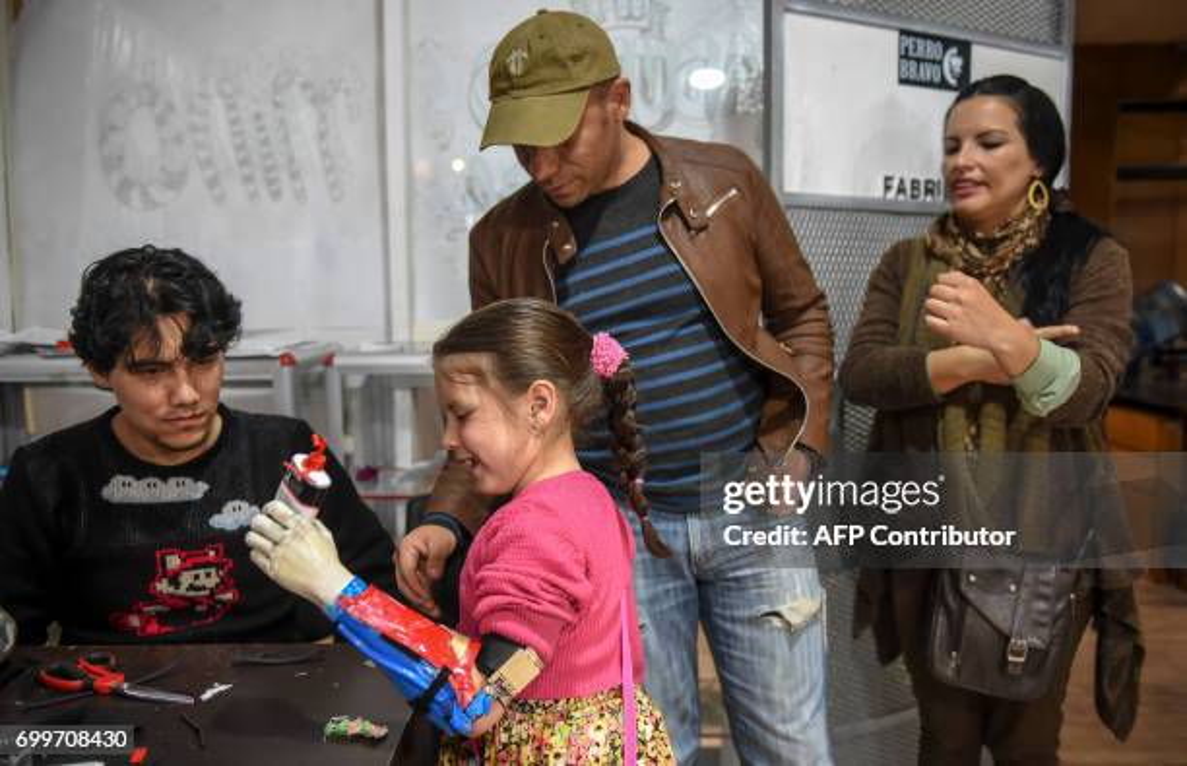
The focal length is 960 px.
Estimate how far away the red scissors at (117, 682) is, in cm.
124.9
